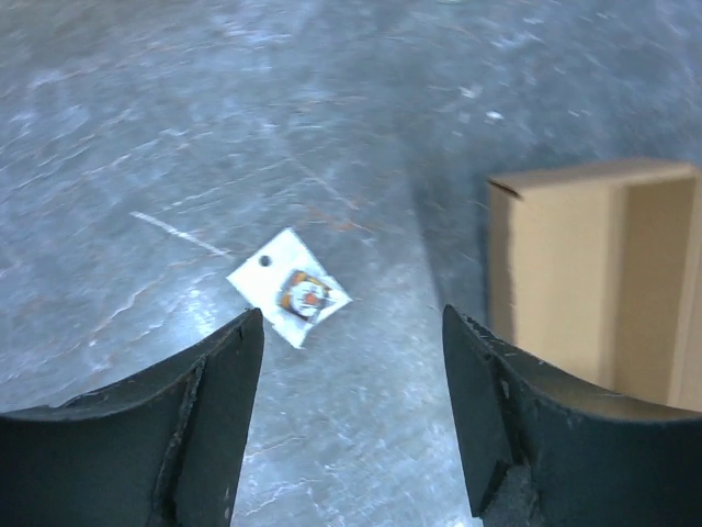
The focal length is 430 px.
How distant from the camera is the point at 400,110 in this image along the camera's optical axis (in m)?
0.298

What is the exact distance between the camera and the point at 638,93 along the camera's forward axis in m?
0.328

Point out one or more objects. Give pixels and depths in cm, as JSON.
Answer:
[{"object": "paper box", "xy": [592, 290], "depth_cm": 28.0}, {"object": "tag", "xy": [290, 301], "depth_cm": 28.9}]

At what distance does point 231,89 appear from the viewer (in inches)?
10.98

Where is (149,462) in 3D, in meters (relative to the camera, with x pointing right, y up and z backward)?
(-0.034, -0.032, -0.070)

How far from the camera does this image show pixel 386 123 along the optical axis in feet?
0.974

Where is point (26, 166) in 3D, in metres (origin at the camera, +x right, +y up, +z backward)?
(-0.203, 0.060, -0.261)

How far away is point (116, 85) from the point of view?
0.268m

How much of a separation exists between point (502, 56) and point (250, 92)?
0.181 meters

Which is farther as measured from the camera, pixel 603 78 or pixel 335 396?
pixel 603 78

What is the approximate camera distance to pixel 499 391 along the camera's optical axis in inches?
3.48

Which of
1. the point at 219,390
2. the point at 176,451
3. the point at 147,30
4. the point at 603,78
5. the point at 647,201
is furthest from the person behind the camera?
the point at 603,78

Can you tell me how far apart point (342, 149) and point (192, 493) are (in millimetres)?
242

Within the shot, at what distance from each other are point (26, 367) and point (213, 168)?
0.558 feet

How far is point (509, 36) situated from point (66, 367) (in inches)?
14.79

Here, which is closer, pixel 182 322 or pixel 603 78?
pixel 182 322

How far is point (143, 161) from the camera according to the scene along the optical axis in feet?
0.893

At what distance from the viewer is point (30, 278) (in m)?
0.264
